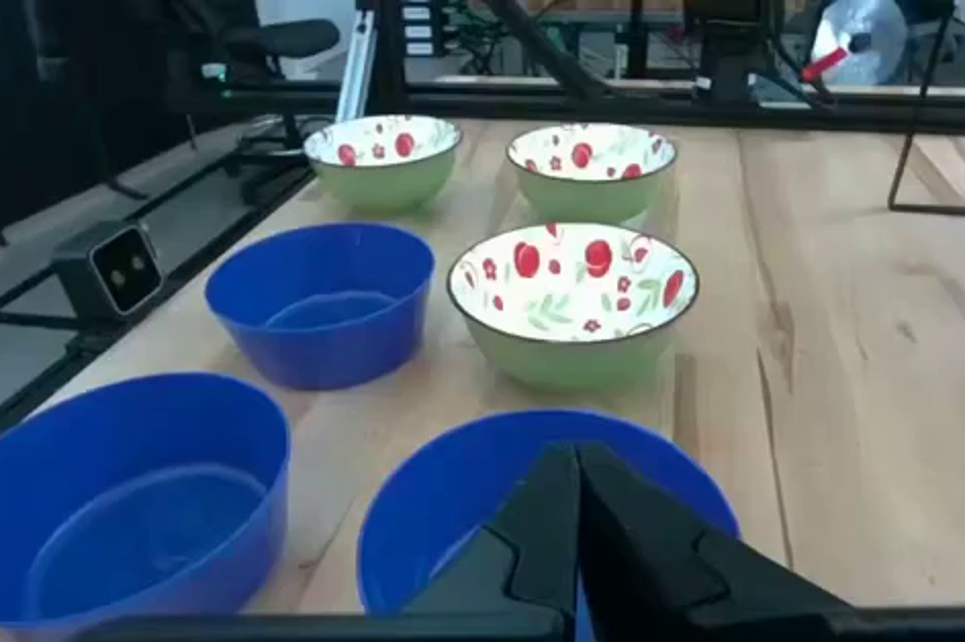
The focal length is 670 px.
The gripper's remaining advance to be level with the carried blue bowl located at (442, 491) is 11cm.
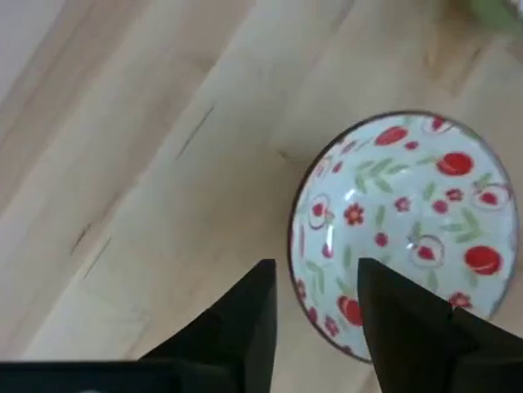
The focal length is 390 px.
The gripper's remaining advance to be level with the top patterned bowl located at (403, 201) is 12cm.
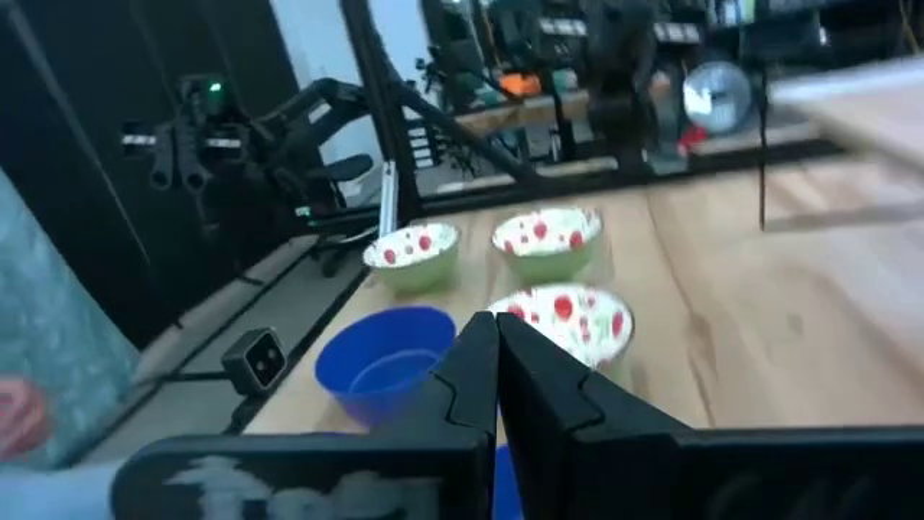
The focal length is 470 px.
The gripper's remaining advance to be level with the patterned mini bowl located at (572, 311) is 25cm.
